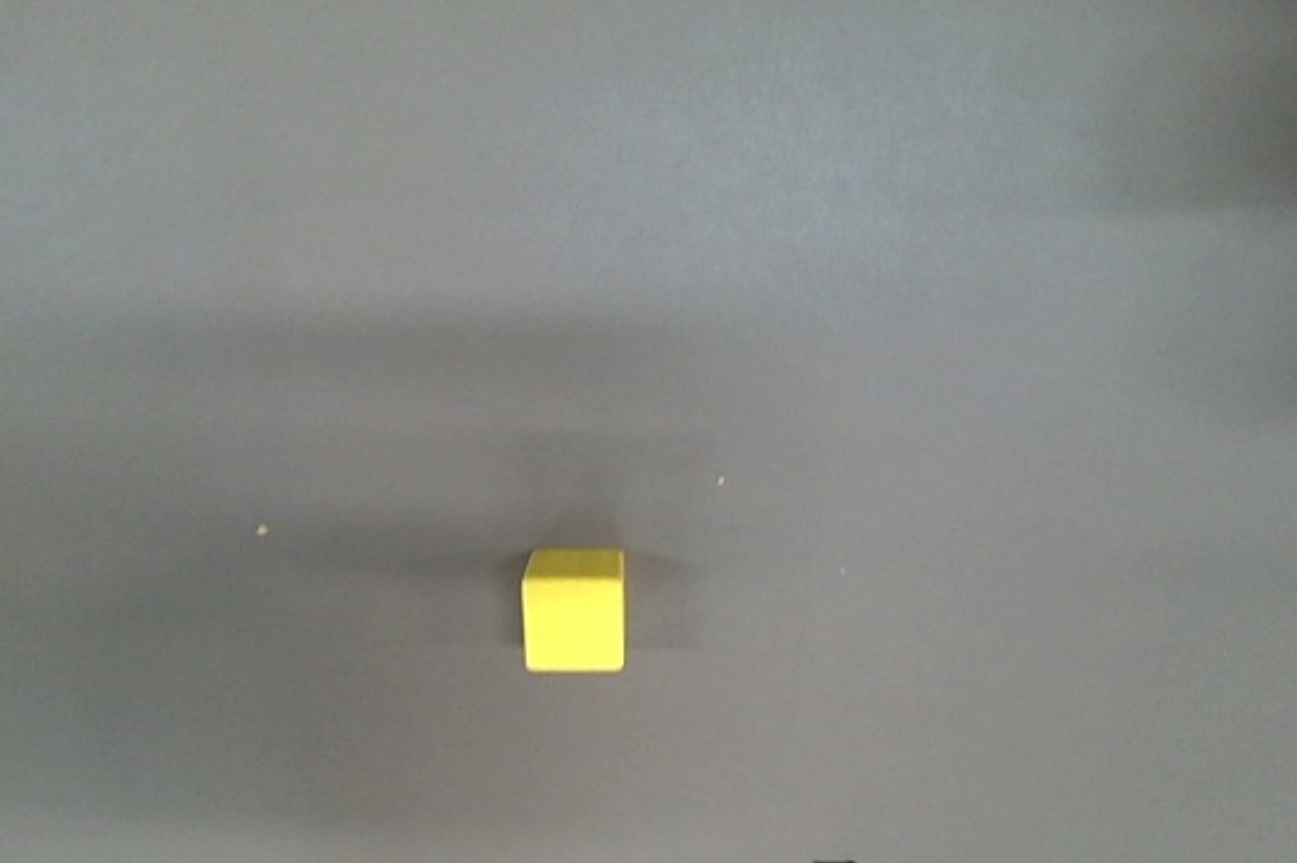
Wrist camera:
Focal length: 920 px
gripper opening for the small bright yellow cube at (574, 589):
0.049 metres
